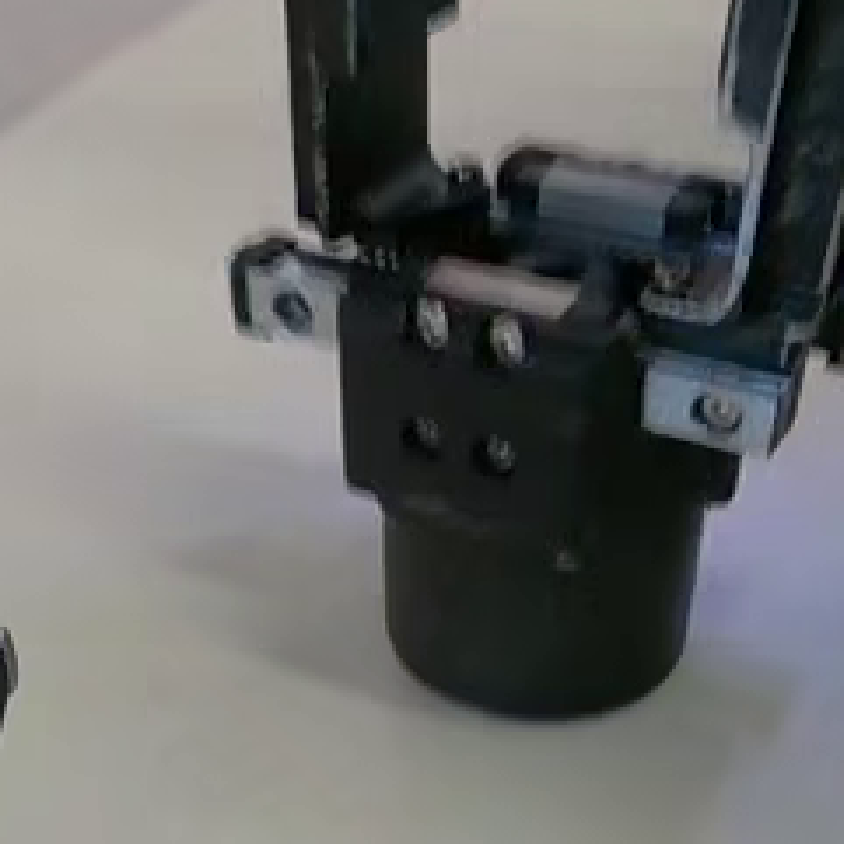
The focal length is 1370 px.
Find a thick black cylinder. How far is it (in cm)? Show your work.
Position in the image: (523, 628)
Edges: (386, 605), (688, 605)
Size in the image = 688 − 386 = 302 px
Real size ≈ 4.5 cm
Distance = focal length × real size ÷ size in the image = 1370 × 4.5 ÷ 302 = 20.4 cm
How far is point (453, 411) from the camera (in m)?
0.171
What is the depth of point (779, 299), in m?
0.159
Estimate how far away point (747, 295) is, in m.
0.160
